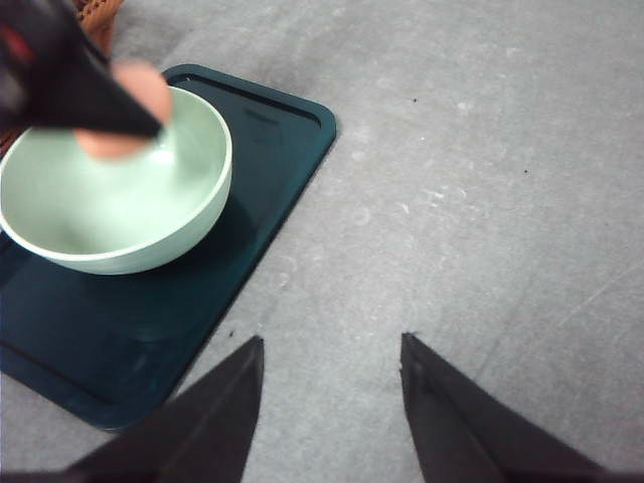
What is the depth value of pixel x=316, y=17? Answer: 439 mm
What is the depth value of the tray at x=271, y=191? Answer: 324 mm
What is the depth value of pixel x=567, y=333? Answer: 271 mm
What is the depth value of pixel x=3, y=435? Answer: 242 mm
What is the depth value of pixel x=367, y=415? Answer: 248 mm
What is the depth value of pixel x=624, y=237? Answer: 306 mm
